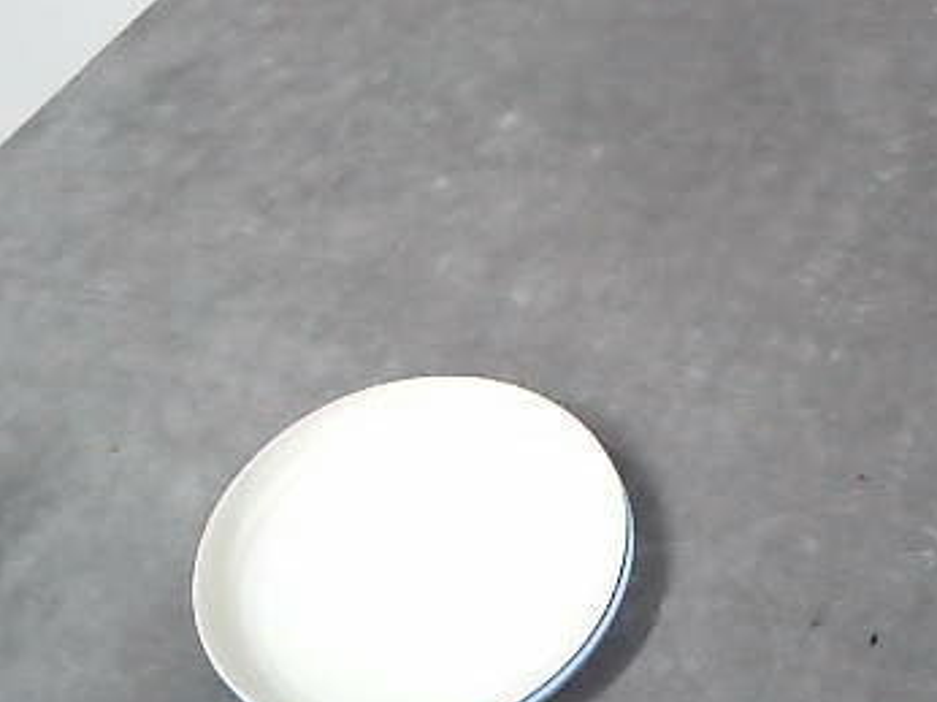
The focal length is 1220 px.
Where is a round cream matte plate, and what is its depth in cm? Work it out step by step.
Location: (415, 559)
Endpoints: (214, 666), (614, 466)
Apparent size = sqrt((614 - 214)^2 + (666 - 466)^2) = 447 px
True size: about 20.2 cm
Depth = focal length * true size / apparent size = 1220 * 20.2 / 447 = 55.1 cm
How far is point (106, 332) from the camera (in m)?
0.772
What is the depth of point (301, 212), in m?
0.802
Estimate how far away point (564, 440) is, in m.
0.577
